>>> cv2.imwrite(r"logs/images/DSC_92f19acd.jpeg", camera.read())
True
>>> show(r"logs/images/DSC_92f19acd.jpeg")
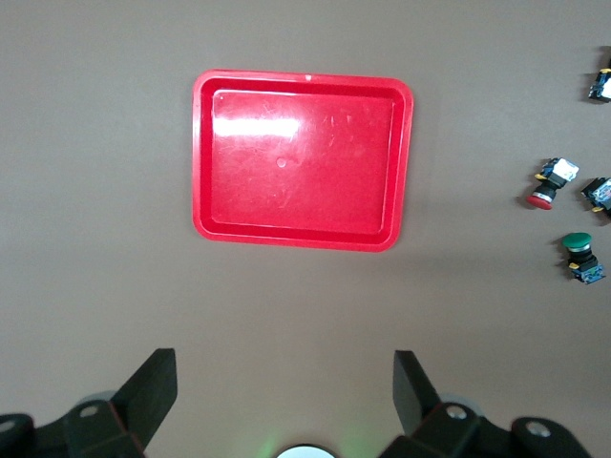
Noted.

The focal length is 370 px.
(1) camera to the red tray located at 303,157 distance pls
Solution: 599mm.
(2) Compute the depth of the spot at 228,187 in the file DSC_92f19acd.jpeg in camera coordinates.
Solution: 614mm.
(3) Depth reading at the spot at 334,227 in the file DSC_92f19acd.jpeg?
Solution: 619mm.
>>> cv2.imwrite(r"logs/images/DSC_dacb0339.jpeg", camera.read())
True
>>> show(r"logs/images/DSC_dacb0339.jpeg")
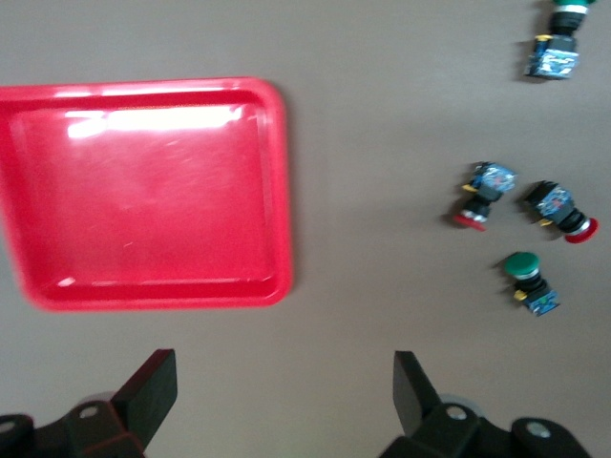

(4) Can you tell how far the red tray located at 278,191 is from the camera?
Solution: 416mm.
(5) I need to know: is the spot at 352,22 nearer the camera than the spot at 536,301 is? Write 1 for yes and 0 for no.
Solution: 1
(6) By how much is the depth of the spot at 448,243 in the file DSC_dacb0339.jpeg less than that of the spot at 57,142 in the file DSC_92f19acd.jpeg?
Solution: 144mm.
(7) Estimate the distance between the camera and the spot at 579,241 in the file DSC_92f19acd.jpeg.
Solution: 580mm.
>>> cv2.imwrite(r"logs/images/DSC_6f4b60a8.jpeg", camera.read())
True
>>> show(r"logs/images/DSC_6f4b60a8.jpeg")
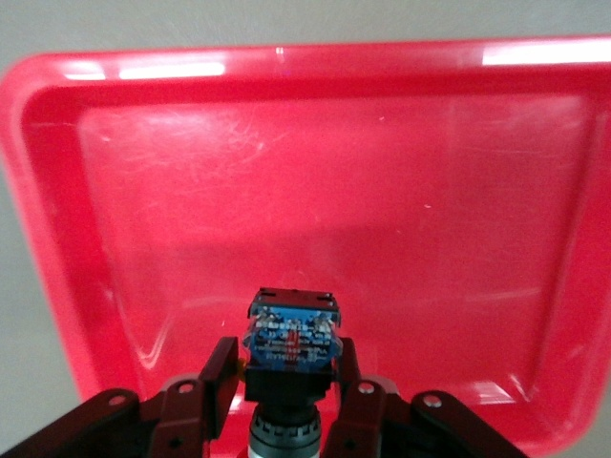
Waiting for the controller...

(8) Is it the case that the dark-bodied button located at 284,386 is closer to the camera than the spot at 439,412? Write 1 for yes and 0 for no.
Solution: 0
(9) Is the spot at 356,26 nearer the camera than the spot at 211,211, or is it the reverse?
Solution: The spot at 356,26.
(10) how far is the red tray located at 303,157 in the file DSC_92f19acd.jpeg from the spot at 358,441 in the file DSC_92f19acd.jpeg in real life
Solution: 540mm.
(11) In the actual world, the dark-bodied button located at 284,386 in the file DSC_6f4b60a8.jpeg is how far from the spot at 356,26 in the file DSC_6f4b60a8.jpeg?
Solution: 172mm.
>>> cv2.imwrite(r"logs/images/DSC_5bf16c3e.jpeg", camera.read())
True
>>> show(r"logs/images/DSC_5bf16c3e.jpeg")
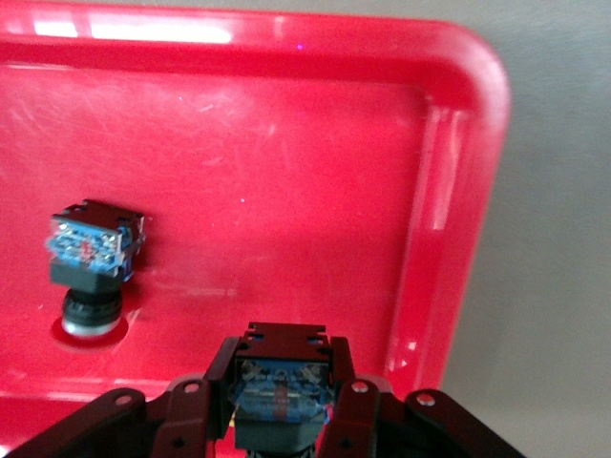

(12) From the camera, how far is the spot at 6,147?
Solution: 188mm.
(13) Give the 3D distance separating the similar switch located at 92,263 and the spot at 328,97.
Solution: 142mm.
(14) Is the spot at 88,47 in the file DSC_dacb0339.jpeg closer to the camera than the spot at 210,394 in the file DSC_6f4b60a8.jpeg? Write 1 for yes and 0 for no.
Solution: 0
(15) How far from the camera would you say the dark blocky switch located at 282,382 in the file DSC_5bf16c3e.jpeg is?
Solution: 129mm.
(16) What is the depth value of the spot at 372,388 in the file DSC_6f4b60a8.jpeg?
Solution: 116mm.
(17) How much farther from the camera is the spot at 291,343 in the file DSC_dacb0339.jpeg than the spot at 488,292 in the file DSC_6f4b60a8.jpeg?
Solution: 267mm.
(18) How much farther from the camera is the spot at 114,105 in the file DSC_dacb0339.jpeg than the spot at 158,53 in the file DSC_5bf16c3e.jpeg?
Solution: 254mm.
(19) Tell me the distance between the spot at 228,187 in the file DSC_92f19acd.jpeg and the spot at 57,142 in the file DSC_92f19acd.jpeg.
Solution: 296mm.
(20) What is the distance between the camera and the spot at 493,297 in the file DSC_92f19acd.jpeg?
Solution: 633mm.
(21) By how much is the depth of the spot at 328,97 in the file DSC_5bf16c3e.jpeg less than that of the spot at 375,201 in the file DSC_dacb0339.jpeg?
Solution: 274mm.
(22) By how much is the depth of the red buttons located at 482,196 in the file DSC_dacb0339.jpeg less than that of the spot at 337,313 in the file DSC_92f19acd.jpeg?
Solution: 230mm.
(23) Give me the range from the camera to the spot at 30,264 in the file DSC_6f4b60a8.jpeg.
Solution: 228mm.
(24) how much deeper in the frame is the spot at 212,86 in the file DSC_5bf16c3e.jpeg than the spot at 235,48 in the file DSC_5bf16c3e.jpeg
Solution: 31mm.
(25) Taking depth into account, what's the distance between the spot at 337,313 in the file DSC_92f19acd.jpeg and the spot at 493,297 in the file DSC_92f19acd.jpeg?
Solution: 269mm.
